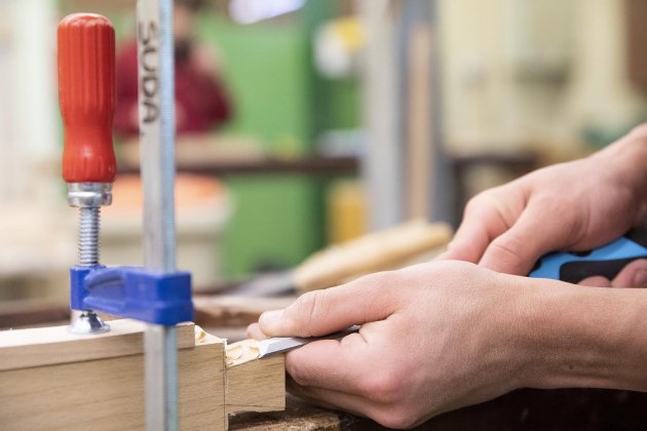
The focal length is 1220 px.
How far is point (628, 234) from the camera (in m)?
0.897
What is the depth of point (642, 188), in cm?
91.9
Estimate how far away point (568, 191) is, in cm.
86.6
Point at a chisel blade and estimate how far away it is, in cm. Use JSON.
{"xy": [296, 342], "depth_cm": 72.6}
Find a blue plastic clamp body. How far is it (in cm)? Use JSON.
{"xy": [132, 294], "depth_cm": 63.5}
